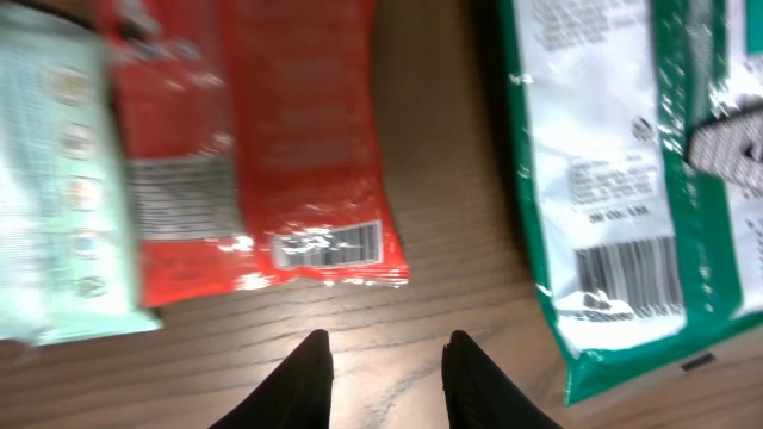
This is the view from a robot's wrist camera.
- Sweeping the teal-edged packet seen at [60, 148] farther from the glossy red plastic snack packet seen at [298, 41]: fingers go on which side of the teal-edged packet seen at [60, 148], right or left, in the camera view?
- Right.
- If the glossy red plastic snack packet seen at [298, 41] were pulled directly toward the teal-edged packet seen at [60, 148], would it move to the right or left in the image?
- Left.
